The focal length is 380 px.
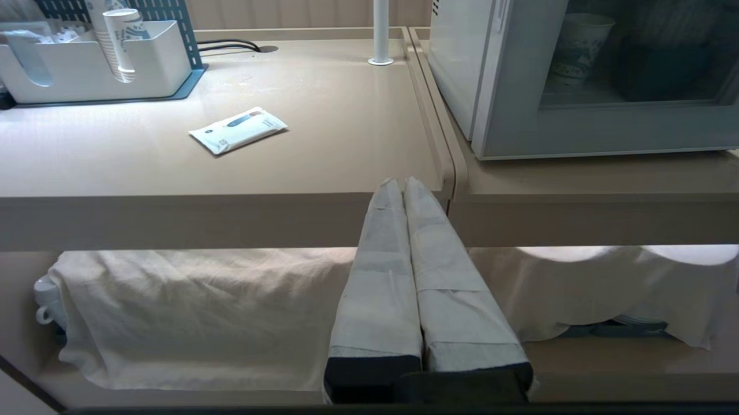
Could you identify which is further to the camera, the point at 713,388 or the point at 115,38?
the point at 713,388

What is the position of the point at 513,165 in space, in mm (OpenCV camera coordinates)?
(197, -65, 510)

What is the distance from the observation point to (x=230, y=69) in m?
0.825

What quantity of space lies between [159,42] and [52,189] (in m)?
0.322

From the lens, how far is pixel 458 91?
1.862ft

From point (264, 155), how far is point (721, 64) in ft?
1.991

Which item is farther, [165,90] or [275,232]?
[165,90]

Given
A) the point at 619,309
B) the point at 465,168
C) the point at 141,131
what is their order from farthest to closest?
the point at 619,309
the point at 141,131
the point at 465,168

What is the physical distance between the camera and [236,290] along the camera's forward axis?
2.529 ft

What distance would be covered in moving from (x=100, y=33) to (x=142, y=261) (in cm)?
44.6

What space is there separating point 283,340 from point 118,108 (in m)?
0.547

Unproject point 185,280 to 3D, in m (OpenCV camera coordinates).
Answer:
(-0.378, 0.140, 0.778)

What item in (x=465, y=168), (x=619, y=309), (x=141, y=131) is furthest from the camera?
(x=619, y=309)

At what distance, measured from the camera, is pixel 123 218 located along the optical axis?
48.8 cm

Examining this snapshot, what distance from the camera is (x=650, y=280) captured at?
729 millimetres

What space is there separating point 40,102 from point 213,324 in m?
0.524

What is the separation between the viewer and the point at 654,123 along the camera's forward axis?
1.574 feet

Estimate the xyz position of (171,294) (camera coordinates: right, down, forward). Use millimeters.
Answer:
(-410, 170, 782)

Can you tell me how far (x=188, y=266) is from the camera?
2.612 ft

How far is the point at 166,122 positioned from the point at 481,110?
50.1 centimetres

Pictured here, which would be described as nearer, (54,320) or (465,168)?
(465,168)

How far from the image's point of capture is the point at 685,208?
483 mm

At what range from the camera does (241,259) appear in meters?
0.801
